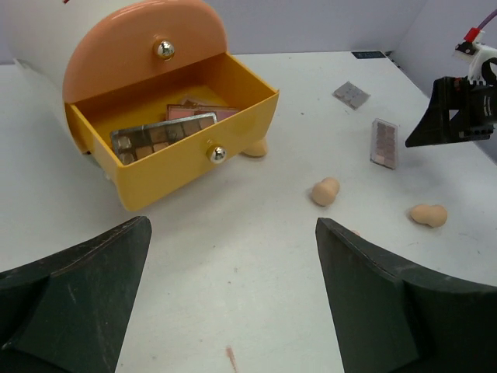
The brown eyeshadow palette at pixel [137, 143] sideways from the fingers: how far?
Left: 5 inches
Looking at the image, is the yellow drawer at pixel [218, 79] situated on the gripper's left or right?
Left
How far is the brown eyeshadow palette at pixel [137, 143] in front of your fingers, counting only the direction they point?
7 inches
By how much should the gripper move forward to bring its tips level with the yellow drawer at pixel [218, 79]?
13 inches
